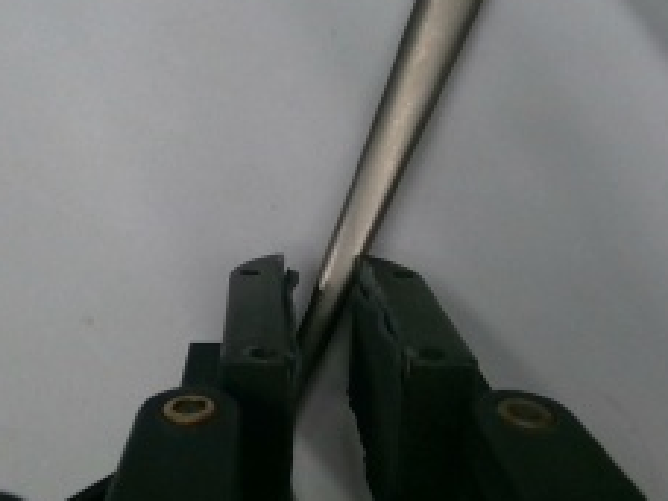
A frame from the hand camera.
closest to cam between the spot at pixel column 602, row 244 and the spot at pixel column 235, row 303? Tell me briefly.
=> It looks like the spot at pixel column 235, row 303 is nearer.
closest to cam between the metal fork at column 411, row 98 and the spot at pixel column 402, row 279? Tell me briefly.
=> It looks like the spot at pixel column 402, row 279 is nearer.
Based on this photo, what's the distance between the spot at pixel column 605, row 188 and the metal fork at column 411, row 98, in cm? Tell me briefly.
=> Roughly 3.6 centimetres.
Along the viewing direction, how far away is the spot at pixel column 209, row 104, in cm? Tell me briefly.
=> Close to 11.4 centimetres.
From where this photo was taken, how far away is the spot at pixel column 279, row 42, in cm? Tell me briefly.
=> 11.6 centimetres or so.
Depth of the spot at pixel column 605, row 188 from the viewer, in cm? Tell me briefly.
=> I'd say 11.6 centimetres.
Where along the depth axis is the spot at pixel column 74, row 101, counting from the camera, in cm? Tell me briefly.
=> About 11.3 centimetres.
